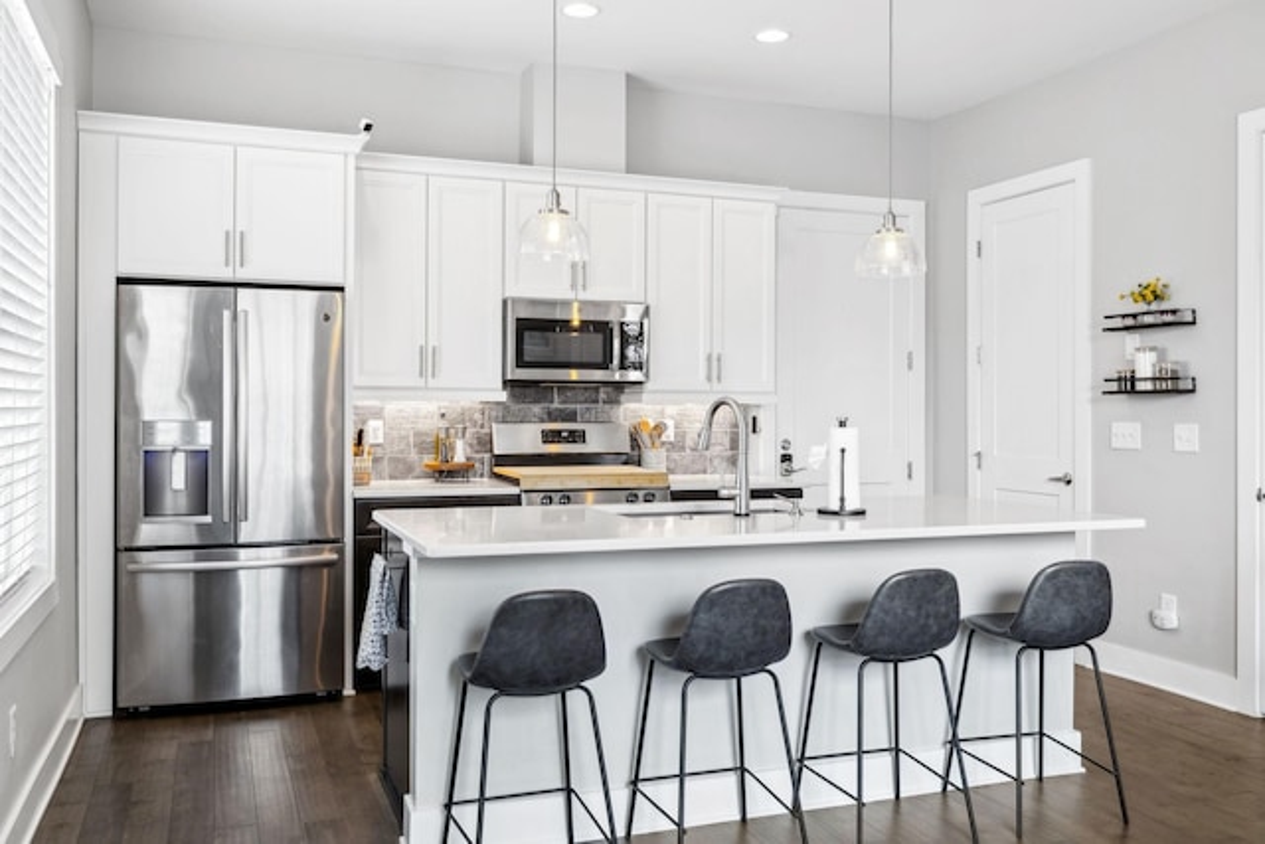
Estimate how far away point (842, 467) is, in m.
3.709
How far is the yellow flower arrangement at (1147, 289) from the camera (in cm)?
493.8
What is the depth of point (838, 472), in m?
3.707
